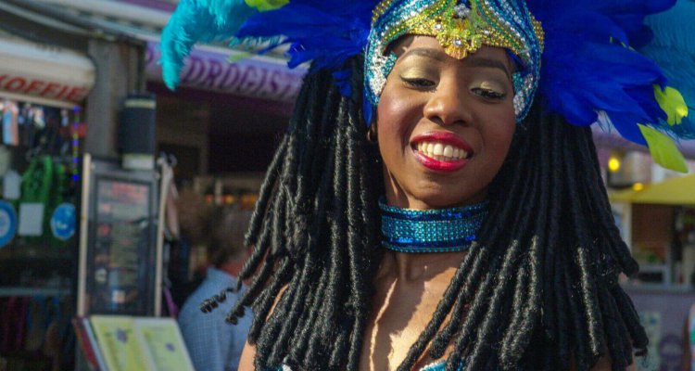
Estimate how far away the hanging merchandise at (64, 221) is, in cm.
537.1
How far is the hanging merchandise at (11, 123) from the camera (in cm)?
496.9
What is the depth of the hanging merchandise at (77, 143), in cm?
511.3
